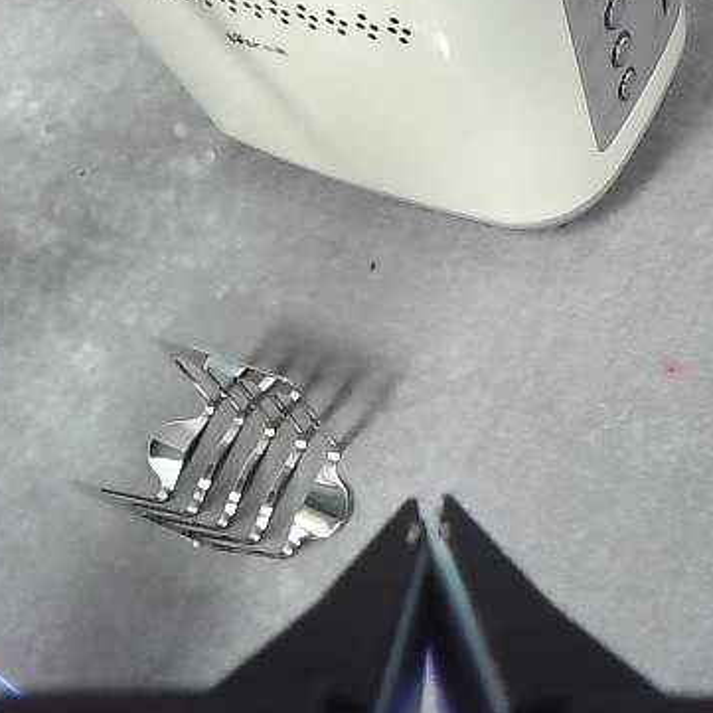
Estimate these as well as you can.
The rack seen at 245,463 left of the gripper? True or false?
True
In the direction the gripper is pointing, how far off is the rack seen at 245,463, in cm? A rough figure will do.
27
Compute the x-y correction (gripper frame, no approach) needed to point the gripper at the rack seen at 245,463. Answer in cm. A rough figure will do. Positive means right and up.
[-9, -13]
